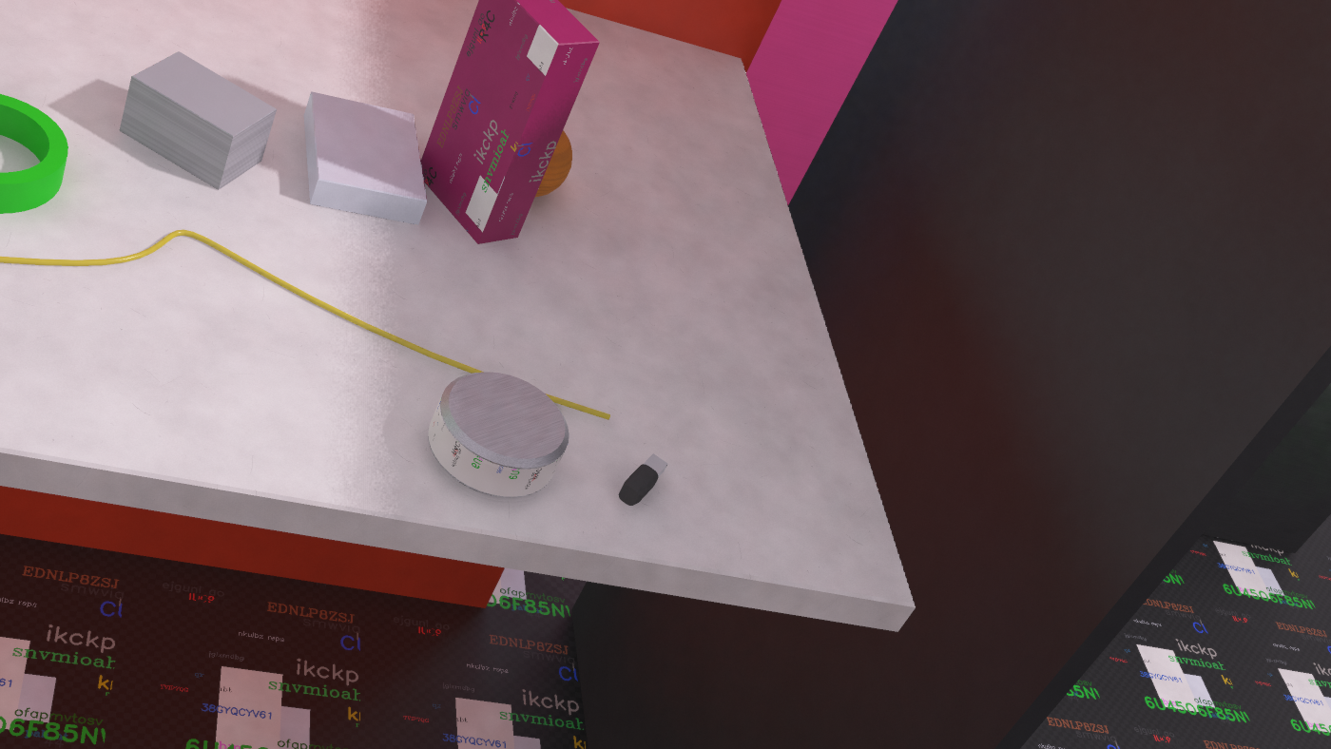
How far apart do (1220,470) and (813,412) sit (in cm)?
30.3

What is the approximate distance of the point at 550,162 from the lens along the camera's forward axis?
1264 millimetres

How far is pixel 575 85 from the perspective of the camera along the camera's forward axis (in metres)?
1.168

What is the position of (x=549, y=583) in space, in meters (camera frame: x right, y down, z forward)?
(-0.153, 0.276, 2.201)

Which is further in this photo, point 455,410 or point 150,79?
point 150,79

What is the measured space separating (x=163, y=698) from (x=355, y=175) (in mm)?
885

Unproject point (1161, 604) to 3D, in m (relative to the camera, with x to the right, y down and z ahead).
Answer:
(0.802, 0.373, 2.691)

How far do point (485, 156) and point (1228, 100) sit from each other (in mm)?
517

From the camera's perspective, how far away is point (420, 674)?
2.005 m

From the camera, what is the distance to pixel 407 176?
1218mm

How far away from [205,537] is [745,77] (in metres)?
0.867

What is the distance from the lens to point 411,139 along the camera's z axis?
125.6 cm

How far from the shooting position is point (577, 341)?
3.901 ft

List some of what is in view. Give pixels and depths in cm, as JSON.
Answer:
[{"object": "plug", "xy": [642, 480], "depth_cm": 107.8}, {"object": "box", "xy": [505, 112], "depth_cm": 117.8}]

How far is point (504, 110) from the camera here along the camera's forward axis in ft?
3.867

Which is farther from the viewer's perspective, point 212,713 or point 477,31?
point 212,713

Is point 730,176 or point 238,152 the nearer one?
point 238,152

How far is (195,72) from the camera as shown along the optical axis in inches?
46.05
